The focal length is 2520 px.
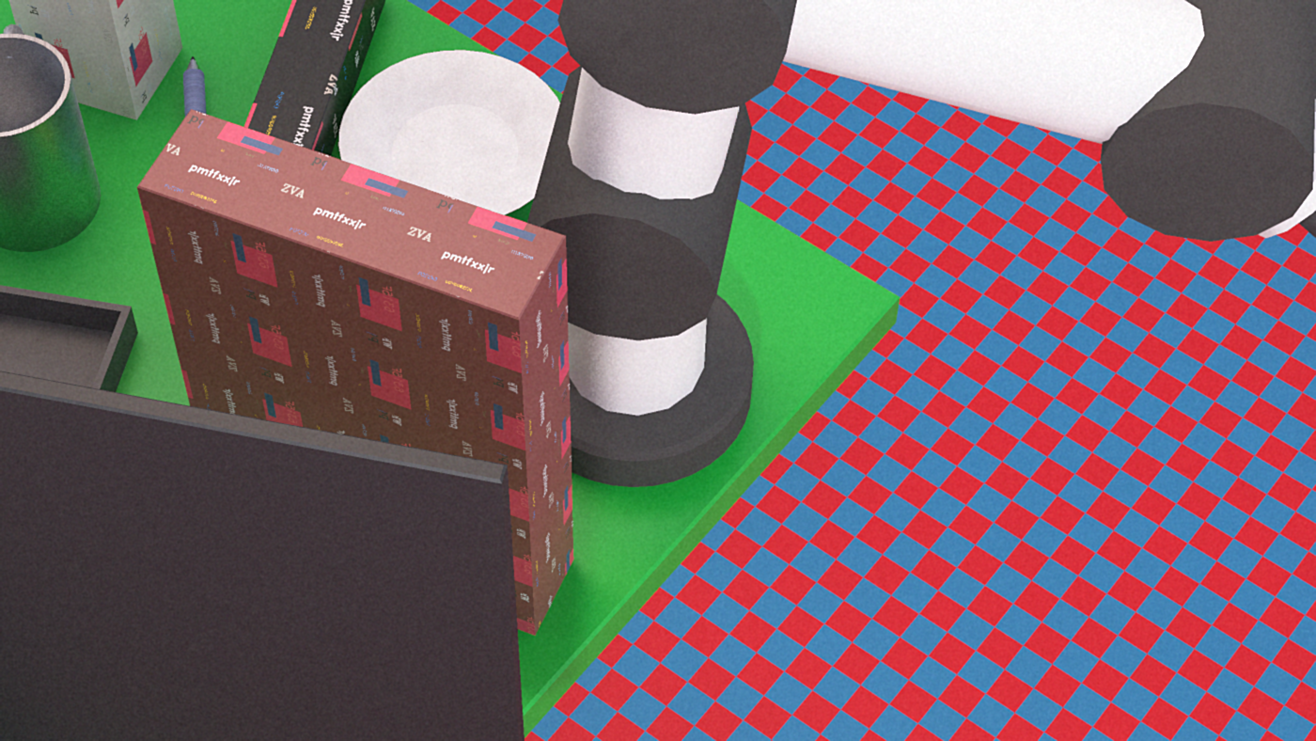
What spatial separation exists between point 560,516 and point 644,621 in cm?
105.8

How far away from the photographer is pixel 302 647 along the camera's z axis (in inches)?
39.51

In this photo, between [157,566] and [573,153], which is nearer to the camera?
[157,566]

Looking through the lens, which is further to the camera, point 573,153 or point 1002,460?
point 1002,460

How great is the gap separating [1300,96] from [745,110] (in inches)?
11.30

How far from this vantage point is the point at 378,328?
119.5cm

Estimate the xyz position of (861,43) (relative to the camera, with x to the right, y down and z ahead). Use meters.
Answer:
(0.095, -0.152, 1.175)

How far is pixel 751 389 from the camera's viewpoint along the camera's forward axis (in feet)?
4.77

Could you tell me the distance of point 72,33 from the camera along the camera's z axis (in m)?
1.54

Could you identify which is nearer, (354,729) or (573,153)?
(354,729)

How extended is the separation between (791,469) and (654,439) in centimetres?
108.6

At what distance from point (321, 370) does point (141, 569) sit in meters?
0.28

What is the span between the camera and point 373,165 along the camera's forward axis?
5.104 ft

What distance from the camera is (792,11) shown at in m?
1.14

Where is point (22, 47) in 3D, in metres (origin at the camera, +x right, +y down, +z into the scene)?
(-0.375, -0.191, 1.490)

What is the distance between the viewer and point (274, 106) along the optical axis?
1.54 meters

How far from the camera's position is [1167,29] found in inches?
48.37

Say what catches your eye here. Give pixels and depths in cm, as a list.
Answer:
- plate (454, 127): 158.4 cm
